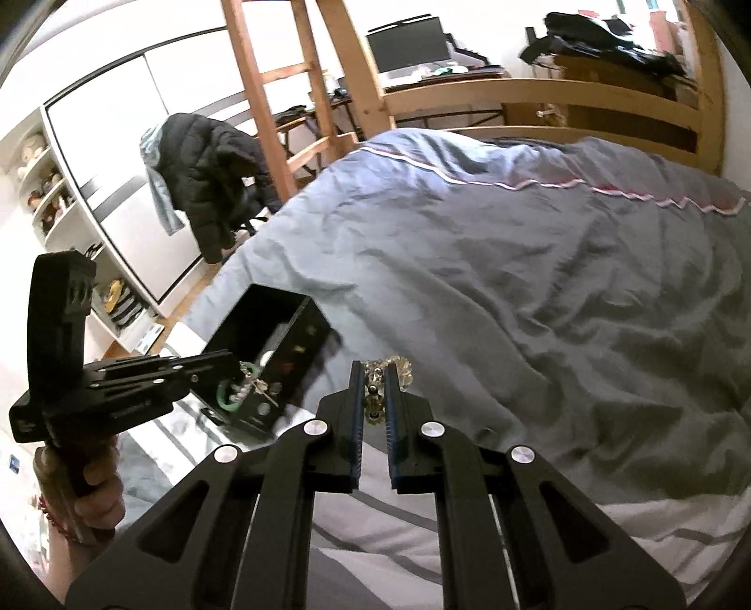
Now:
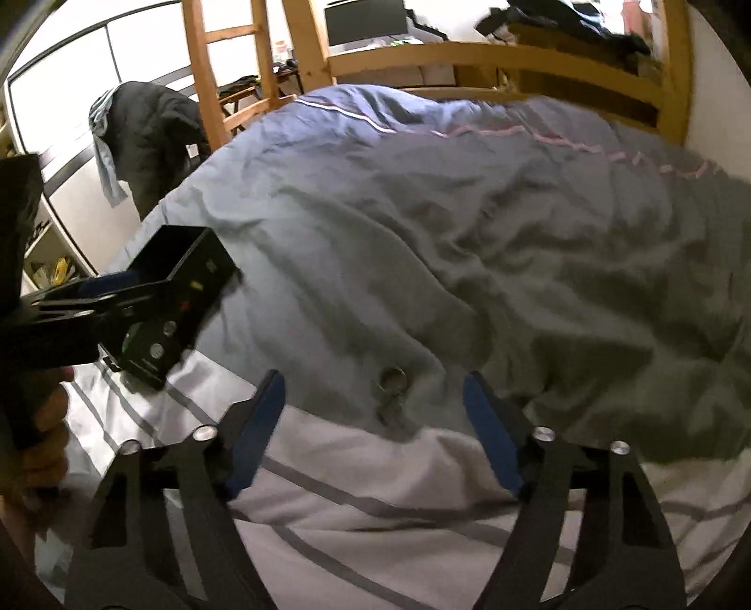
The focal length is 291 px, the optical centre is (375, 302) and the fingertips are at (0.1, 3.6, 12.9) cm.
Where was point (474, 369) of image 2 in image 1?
[547, 428]
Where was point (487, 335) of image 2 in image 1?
[558, 401]
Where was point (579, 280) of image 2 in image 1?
[632, 349]
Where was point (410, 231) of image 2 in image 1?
[494, 303]
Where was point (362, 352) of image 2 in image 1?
[458, 413]
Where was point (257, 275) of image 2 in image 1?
[356, 338]
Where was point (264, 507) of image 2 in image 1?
[377, 541]
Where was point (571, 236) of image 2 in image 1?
[628, 303]
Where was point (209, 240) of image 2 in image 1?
[309, 308]
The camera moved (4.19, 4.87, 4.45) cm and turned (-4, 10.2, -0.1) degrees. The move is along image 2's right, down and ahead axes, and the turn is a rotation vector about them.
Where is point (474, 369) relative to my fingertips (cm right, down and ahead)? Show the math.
Same point in image 1: (547, 428)
Lens distortion: too large to triangulate
Depth ~ 19.7 cm
Right of the camera ~ 7.1 cm
Down from the camera ~ 4.8 cm
Offset = (right, down, depth) - fingertips = (7.1, 4.8, 19.7) - (0.1, 3.6, 12.9) = (7.0, 1.2, 6.8) cm
Between the fingers? no
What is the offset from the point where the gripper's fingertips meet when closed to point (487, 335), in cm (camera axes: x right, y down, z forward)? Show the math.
Same point in image 1: (558, 401)
Lens distortion: too large to triangulate
Depth ~ 20.2 cm
Right of the camera ~ 8.3 cm
Down from the camera ~ 2.4 cm
Offset = (right, down, depth) - fingertips = (8.3, 2.4, 20.2) - (0.1, 3.6, 12.9) = (8.2, -1.2, 7.3) cm
Between the fingers? no
